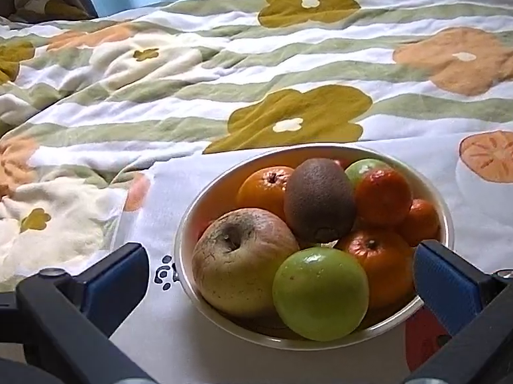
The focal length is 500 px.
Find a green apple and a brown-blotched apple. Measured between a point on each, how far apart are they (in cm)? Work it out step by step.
Green apple: at (321, 294), depth ≈ 25.9 cm
Brown-blotched apple: at (243, 258), depth ≈ 29.0 cm
Offset in the image plane ≈ 4.6 cm
Depth offset = 29.0 - 25.9 = 3.1 cm
Straight-line distance = sqrt(offset in the image plane^2 + depth offset^2) = sqrt(4.6^2 + 3.1^2) = 5.5 cm
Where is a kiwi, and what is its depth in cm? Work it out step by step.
Location: (319, 198)
Edges: (283, 207), (354, 194)
Apparent size = sqrt((354 - 283)^2 + (207 - 194)^2) = 72 px
Real size ≈ 4.8 cm
Distance from the camera = focal length * real size / apparent size = 500 * 4.8 / 72 = 33.3 cm
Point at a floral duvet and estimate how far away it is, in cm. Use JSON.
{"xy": [157, 76], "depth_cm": 105.1}
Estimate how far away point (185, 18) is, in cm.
127.7
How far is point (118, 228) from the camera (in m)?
0.405
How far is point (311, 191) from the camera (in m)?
0.325
